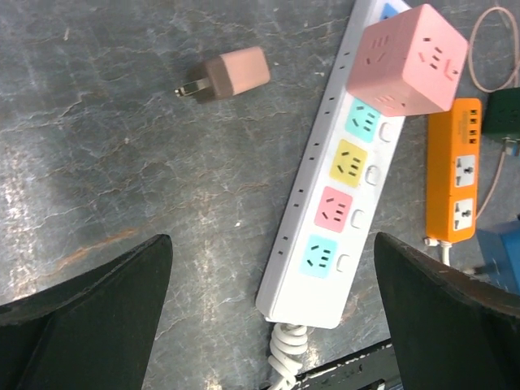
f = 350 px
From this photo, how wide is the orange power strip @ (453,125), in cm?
I'd estimate 5.6 cm.
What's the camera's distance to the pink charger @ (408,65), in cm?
The camera is 24.1 cm from the pink charger @ (408,65).
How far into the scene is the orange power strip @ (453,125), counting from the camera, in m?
I'd estimate 0.366 m.
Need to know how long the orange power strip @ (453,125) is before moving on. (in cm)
Somewhere around 15.5 cm.
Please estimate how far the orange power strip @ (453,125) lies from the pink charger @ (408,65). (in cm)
The distance is about 15.8 cm.
